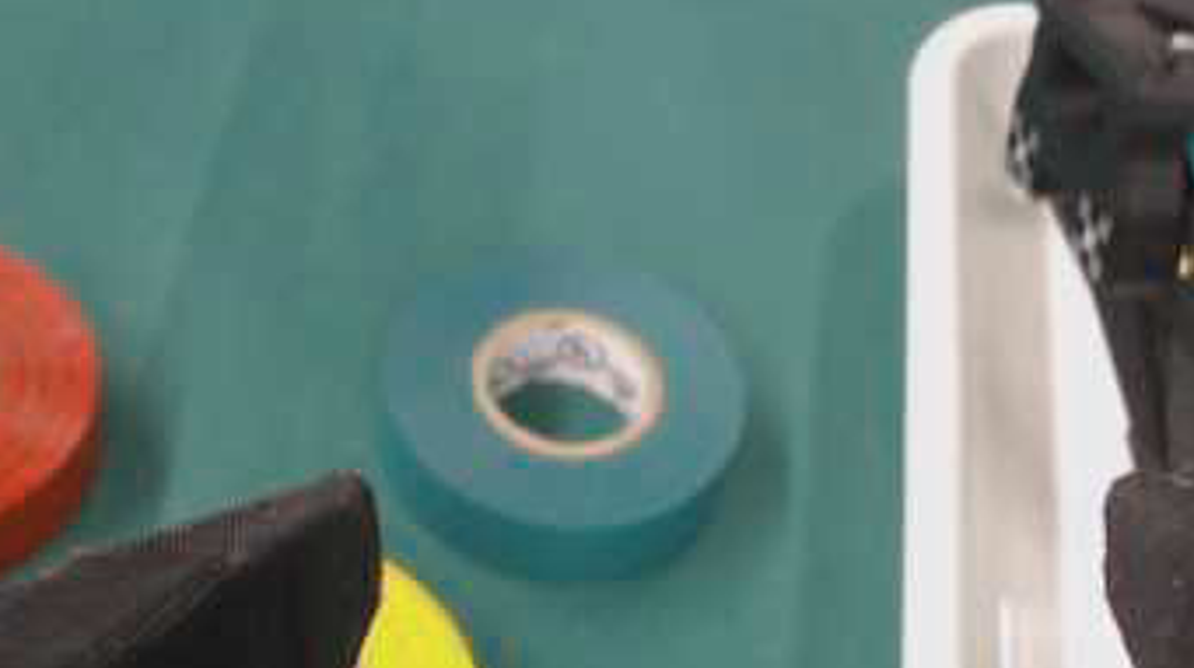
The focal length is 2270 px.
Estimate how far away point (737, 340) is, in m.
0.476
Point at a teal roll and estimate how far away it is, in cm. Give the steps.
Location: (540, 501)
Opposite edges: (386, 414), (744, 414)
Size in pixels = 744 - 386 = 358 px
Real size ≈ 6.8 cm
Distance = focal length * real size / size in pixels = 2270 * 6.8 / 358 = 43.1 cm
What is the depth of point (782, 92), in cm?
52.6
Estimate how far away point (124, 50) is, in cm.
49.2
